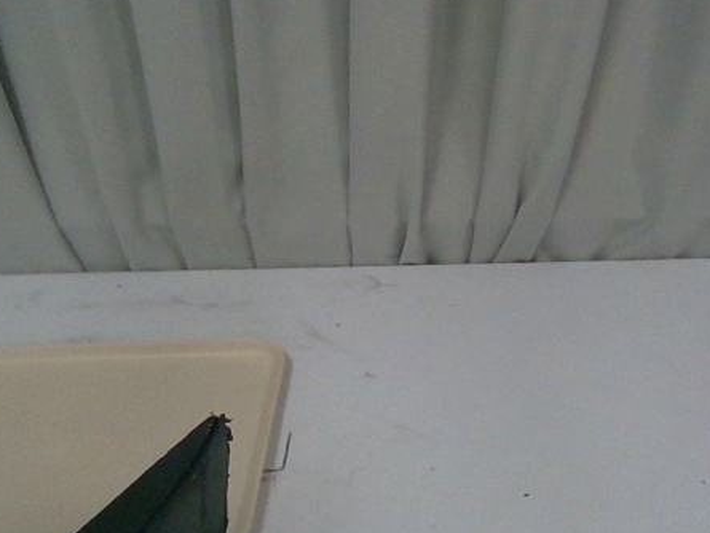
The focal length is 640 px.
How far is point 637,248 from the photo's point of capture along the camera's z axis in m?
0.650

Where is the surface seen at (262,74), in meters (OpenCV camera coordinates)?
(-0.076, -0.159, 0.536)

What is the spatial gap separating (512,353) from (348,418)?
0.511 ft

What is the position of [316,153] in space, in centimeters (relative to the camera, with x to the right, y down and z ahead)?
(-3.4, -10.3, 58.8)

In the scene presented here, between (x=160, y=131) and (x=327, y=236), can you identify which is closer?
(x=160, y=131)

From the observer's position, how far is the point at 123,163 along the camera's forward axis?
0.594 m

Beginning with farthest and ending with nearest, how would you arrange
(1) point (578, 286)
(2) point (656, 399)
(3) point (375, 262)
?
(3) point (375, 262) → (1) point (578, 286) → (2) point (656, 399)

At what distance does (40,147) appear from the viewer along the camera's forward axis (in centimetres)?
60.0

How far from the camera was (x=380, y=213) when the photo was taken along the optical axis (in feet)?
2.063

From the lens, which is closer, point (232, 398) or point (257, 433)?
point (257, 433)

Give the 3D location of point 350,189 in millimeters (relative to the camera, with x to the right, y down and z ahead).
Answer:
(-4, -74, 612)

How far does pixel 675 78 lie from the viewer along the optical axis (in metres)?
0.539

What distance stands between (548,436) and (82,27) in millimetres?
474

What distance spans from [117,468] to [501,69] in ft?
1.400

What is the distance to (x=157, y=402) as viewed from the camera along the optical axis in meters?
0.503

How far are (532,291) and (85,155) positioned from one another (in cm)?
43.9

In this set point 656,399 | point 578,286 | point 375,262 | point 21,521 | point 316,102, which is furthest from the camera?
point 375,262

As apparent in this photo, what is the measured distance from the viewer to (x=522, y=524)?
0.388 meters

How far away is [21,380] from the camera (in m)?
0.538

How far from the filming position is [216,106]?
55.8cm

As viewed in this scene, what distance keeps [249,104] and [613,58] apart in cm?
31.3

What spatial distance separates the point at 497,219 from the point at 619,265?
149mm

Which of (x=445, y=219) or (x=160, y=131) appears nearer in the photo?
(x=160, y=131)
